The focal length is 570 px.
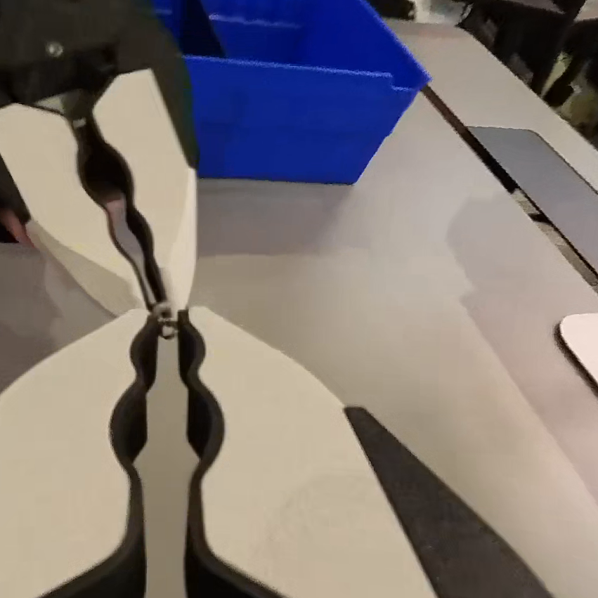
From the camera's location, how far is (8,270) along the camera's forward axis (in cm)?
33.7

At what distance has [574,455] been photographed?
401 millimetres

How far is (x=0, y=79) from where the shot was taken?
0.614 ft

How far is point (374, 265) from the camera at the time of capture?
473 mm

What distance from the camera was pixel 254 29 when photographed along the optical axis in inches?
23.71

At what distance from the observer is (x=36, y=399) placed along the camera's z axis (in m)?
0.086

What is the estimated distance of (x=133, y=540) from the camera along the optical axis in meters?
0.066
